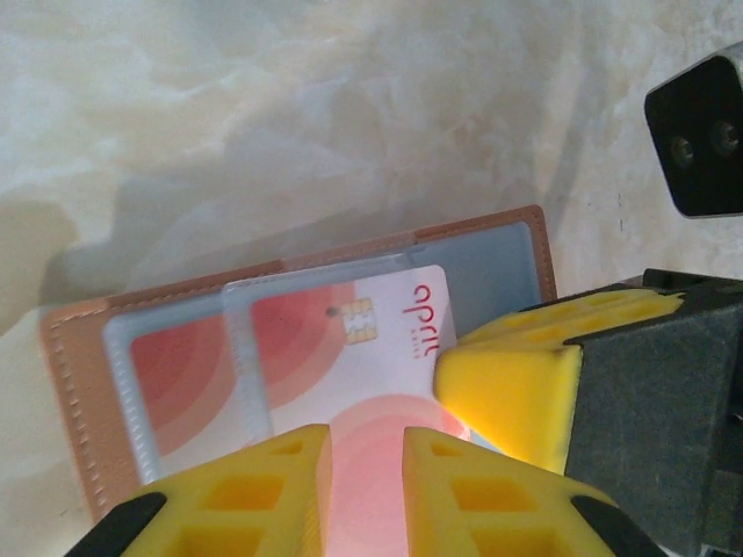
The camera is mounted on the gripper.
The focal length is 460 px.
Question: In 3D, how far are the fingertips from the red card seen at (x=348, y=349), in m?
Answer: Around 0.032 meters, I'd say.

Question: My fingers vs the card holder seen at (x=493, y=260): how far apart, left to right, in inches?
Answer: Should be 1.6 inches right.

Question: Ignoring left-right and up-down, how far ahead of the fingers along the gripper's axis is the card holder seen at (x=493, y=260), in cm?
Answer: 7.0 centimeters along the approach axis.

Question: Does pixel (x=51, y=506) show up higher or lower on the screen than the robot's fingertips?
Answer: In the image, pixel (x=51, y=506) appears lower than the robot's fingertips.

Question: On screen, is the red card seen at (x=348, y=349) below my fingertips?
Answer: No.

